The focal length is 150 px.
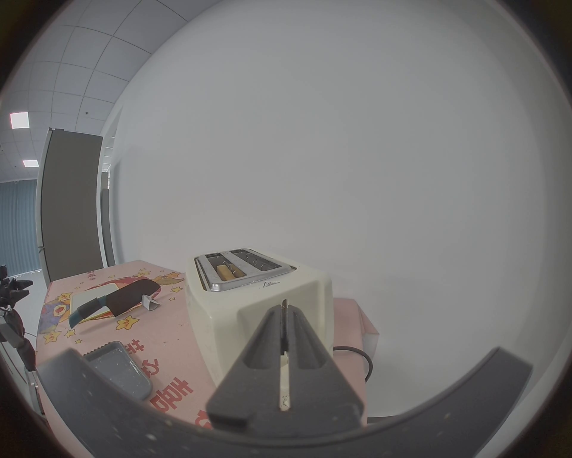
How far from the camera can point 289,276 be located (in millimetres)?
145

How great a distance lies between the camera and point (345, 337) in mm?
231

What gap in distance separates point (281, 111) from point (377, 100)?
266mm

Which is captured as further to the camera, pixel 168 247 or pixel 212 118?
pixel 168 247

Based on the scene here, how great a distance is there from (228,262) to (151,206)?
781mm

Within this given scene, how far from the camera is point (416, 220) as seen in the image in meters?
0.302

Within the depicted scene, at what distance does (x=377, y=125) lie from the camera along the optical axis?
30.5 centimetres

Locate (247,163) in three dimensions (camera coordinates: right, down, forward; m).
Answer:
(-0.112, -0.189, 0.423)

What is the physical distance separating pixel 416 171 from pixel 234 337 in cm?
45.5

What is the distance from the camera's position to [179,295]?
0.386 m

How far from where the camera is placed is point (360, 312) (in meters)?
0.354

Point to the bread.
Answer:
(226, 273)

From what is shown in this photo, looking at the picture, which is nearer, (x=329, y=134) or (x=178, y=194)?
(x=329, y=134)

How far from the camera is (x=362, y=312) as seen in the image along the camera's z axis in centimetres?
35.5

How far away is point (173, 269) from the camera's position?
0.614 m

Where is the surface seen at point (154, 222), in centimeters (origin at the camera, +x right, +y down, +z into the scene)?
(-67.4, -3.1, 64.5)

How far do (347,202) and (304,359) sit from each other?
352 mm

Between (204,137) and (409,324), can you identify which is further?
(204,137)
